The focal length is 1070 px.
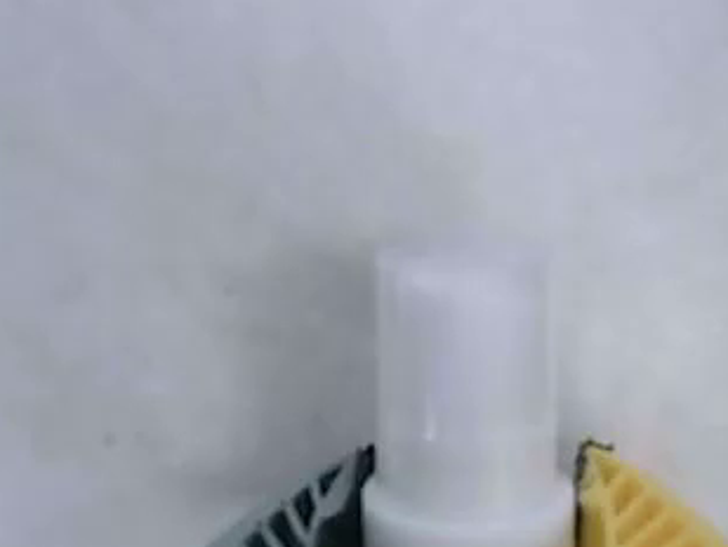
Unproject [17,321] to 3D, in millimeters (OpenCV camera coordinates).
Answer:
(-39, 6, 127)

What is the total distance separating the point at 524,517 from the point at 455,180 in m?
0.038

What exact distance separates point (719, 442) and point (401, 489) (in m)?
0.044

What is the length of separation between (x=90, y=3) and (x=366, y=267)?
4.1 cm

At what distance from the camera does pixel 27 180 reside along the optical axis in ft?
0.405

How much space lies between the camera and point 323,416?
128mm

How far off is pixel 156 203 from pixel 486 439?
0.046 metres

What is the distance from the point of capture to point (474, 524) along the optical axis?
0.106 metres

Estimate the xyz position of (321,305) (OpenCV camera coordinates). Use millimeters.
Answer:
(-5, 4, 125)

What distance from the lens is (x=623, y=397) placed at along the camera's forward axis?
0.417 ft

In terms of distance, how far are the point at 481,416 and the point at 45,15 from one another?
63 mm

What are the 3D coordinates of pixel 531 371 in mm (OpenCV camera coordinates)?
(17, 10, 108)

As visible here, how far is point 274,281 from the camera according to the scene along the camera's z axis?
12.4 cm

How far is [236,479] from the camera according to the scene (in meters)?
0.130

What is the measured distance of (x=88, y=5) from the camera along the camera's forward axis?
4.69 inches

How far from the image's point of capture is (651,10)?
11.7 centimetres

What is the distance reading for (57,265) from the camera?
125 millimetres
